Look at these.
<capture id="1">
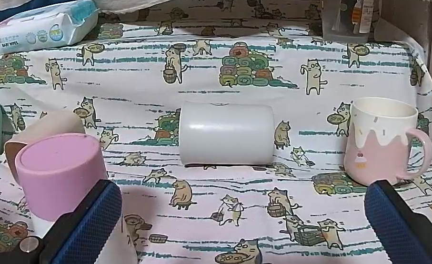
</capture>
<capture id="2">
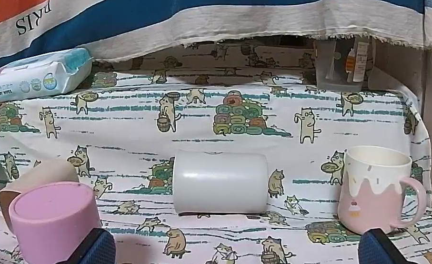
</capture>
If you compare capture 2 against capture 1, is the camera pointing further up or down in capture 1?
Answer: Down.
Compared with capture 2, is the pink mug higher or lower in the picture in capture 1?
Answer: Higher.
